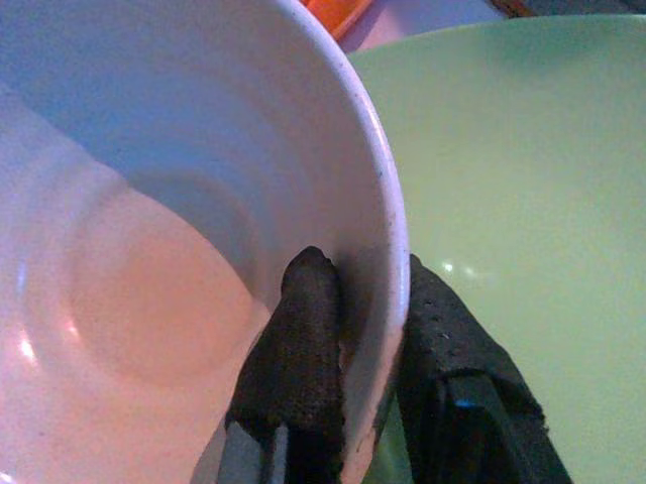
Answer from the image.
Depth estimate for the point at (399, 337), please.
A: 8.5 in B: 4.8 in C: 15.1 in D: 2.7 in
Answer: D: 2.7 in
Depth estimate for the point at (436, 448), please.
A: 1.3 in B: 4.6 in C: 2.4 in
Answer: C: 2.4 in
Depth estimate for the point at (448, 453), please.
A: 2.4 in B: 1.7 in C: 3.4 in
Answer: A: 2.4 in
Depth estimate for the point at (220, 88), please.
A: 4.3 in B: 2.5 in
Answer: A: 4.3 in
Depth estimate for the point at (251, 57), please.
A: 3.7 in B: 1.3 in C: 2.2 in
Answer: A: 3.7 in
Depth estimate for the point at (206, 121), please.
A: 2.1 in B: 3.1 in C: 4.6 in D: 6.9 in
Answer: C: 4.6 in
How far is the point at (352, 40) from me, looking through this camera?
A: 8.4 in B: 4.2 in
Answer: A: 8.4 in
